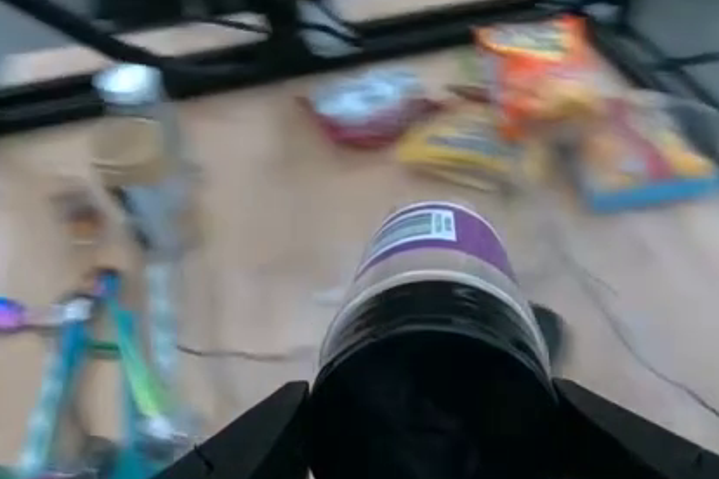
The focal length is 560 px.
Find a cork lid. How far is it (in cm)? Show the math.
Pixel: (127, 137)
Opposite edges: (90, 154), (161, 147)
Size in pixels = sqrt((161 - 90)**2 + (154 - 147)**2) = 71 px
Actual size ~ 5.5 cm
Depth = focal length * actual size / size in pixels = 560 * 5.5 / 71 = 43.4 cm
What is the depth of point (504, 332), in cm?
8.6
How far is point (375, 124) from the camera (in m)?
0.568
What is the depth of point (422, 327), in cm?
8.1
